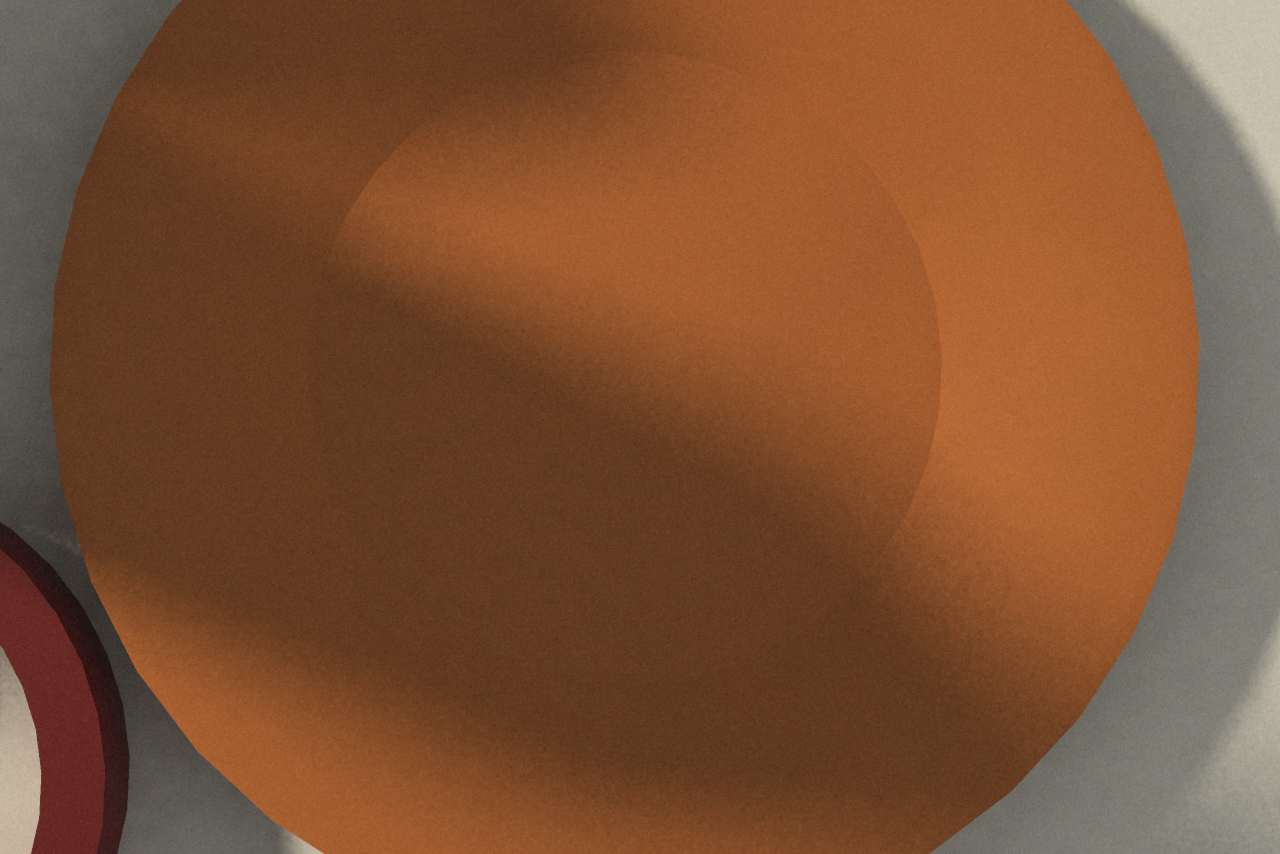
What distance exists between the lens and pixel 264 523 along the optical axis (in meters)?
0.515

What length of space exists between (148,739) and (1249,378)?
18.3 cm

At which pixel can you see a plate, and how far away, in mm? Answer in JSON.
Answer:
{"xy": [624, 410], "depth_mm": 520}

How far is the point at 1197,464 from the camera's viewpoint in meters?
0.524

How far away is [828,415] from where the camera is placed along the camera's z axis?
0.520 meters

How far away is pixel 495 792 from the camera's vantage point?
512 millimetres

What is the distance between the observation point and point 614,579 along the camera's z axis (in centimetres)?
52.0

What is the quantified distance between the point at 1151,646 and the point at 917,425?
5.1cm

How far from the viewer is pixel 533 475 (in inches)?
20.48

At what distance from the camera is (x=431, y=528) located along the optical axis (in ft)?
1.706

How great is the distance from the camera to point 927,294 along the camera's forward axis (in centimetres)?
52.1

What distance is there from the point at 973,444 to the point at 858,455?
1.8 centimetres

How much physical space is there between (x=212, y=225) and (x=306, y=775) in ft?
0.282

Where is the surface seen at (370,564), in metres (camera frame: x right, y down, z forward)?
(-0.042, 0.021, 0.520)

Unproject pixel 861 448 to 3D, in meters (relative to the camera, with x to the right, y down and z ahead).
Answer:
(0.035, 0.003, 0.520)
